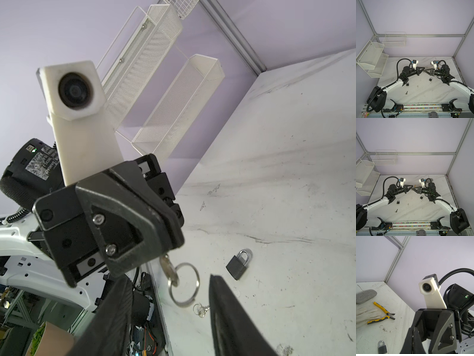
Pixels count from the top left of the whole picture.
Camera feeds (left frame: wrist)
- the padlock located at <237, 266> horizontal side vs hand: right
